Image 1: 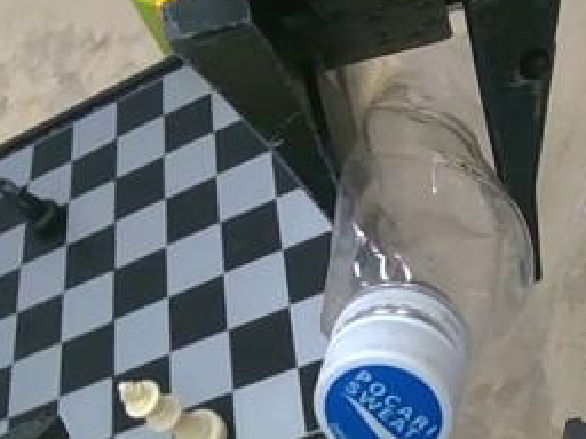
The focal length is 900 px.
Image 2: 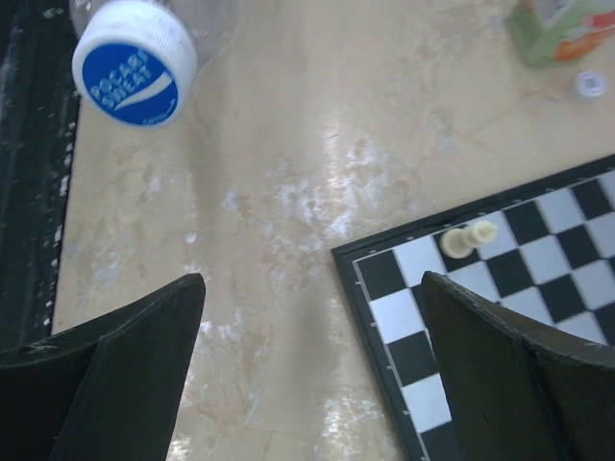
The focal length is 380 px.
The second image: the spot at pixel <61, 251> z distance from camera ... 0.32 meters.
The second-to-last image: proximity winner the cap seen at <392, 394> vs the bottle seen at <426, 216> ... The cap.
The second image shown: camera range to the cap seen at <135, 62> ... 0.10 meters.
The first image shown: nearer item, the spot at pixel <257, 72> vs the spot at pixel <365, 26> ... The spot at pixel <257, 72>.
